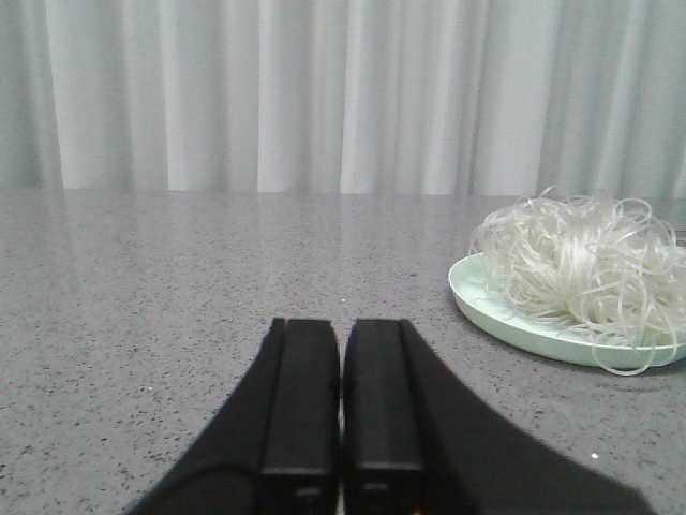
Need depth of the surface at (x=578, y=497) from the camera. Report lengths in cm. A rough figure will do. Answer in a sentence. The depth is 6 cm.
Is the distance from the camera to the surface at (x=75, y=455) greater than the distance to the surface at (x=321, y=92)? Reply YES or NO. NO
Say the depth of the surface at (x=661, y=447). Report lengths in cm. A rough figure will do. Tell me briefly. Looks like 26 cm.
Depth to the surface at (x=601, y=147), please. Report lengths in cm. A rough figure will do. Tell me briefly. Approximately 81 cm.
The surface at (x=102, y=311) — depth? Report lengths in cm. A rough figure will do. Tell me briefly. Estimated at 40 cm.
